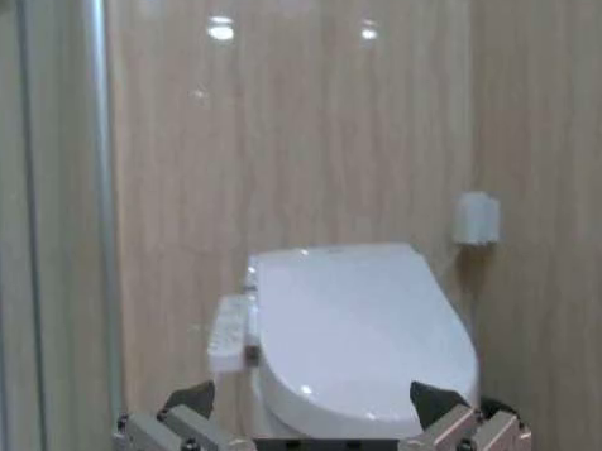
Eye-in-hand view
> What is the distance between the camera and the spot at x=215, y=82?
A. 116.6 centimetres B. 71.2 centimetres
A
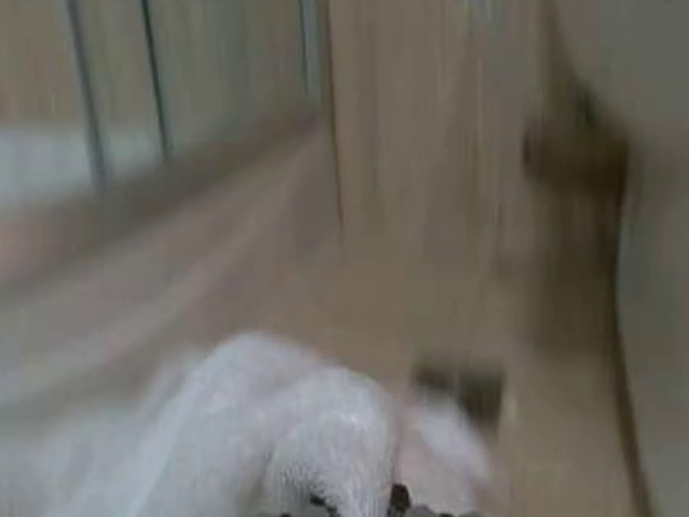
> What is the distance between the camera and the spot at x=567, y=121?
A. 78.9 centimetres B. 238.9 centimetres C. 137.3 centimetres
A
